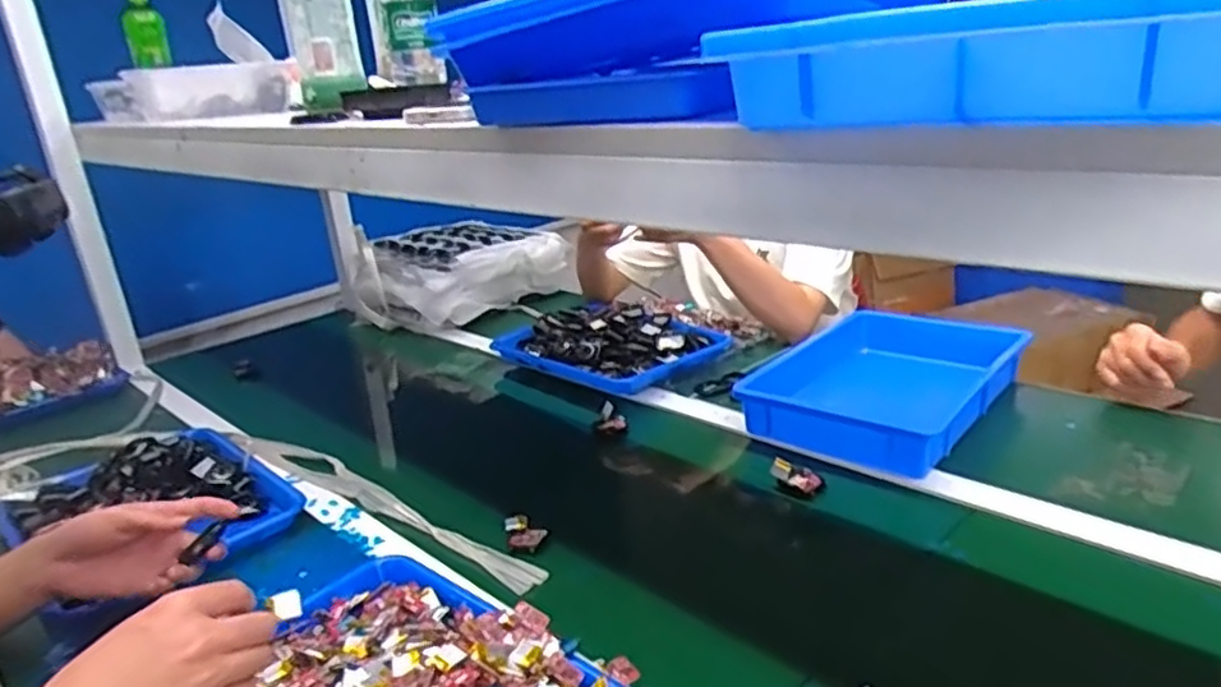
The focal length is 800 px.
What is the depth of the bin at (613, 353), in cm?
126.5
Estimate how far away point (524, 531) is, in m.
0.811
